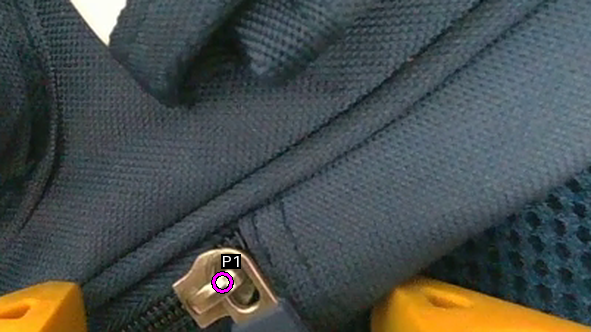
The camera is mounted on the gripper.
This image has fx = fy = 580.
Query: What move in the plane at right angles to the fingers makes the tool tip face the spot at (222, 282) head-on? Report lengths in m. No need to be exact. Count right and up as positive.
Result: +0.00, +0.01
